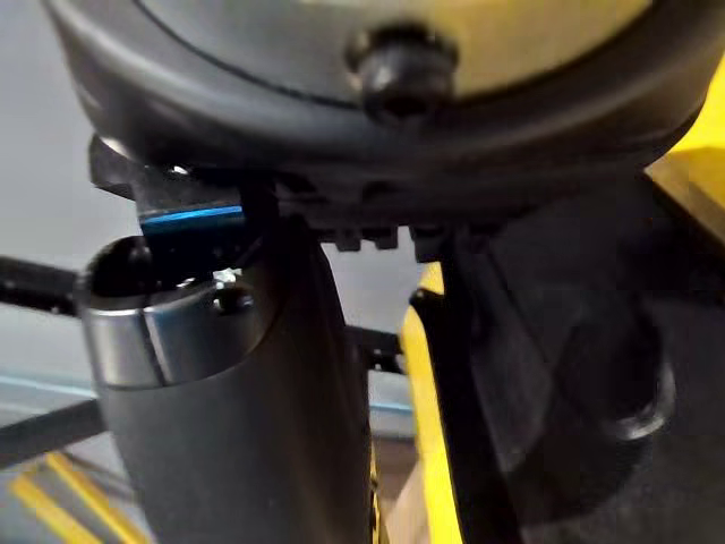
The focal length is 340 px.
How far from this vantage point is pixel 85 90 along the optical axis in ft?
0.173

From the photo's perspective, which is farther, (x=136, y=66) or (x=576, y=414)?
(x=576, y=414)

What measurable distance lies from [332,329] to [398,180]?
3.3cm

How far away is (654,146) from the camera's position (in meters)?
0.061

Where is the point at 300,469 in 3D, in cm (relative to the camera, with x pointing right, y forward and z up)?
(-1.2, 6.2, -3.5)

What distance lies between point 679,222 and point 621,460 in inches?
2.92

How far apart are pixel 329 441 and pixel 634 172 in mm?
79

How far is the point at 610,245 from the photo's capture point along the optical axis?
0.076 m

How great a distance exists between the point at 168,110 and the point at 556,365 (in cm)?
9.2

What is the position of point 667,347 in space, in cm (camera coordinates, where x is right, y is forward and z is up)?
(5.9, 6.7, -1.4)

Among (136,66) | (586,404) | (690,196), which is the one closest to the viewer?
(136,66)

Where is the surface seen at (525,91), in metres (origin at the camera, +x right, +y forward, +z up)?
(0.023, 0.050, 0.027)

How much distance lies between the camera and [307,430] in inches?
2.47

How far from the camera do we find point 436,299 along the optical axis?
0.103m

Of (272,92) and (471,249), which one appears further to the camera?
(471,249)

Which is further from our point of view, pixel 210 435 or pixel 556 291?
pixel 556 291

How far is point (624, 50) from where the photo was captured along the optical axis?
0.046m

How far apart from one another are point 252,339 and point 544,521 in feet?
0.241

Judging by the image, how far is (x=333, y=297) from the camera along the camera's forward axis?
7.6 centimetres

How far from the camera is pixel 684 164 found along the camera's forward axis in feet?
0.453

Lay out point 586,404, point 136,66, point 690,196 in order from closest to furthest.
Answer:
point 136,66 < point 586,404 < point 690,196

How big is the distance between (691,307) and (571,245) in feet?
0.083

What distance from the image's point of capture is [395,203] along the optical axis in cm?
7.3
